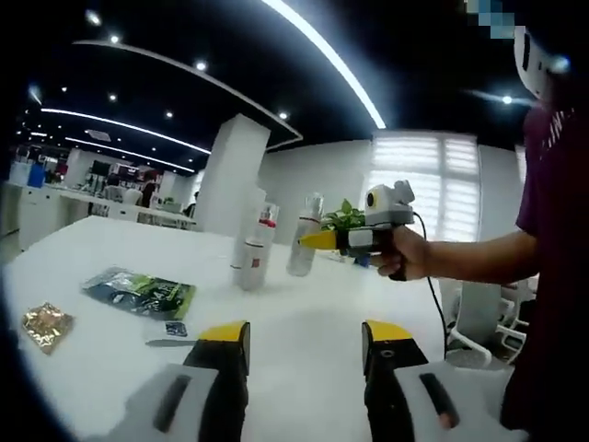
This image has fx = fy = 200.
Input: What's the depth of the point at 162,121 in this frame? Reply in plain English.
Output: The range from the camera to the point at 162,121 is 2.99 metres.
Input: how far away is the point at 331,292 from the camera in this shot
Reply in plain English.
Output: The point at 331,292 sits 0.42 metres from the camera.
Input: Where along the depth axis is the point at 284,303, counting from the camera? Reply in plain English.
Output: Relative to the camera, the point at 284,303 sits at a depth of 0.30 metres.
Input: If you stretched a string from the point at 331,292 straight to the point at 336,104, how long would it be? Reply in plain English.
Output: Between the point at 331,292 and the point at 336,104, the distance is 2.83 metres.
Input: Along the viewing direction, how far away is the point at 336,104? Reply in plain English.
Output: The point at 336,104 appears at a camera distance of 2.38 metres.
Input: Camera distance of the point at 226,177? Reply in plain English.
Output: The distance from the camera to the point at 226,177 is 2.61 metres.
